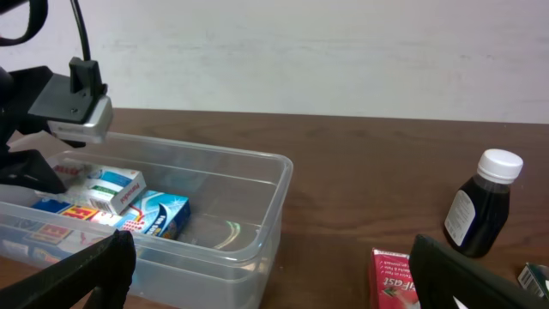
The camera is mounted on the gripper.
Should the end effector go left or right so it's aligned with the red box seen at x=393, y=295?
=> right
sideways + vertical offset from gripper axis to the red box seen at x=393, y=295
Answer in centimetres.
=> right by 9.7 cm, down by 12.4 cm
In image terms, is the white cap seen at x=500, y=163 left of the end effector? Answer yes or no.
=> no
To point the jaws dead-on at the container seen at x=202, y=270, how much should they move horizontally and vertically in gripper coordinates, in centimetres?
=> left by 4.8 cm, down by 8.2 cm
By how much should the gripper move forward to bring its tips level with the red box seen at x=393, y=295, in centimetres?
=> 8.3 cm
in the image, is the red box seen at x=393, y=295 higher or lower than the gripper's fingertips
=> lower
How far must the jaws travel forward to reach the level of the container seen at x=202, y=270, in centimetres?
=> 6.8 cm
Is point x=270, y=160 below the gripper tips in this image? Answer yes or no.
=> no
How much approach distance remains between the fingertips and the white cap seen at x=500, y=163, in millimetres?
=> 148 mm
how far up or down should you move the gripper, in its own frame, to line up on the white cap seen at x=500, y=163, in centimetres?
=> down by 3.8 cm
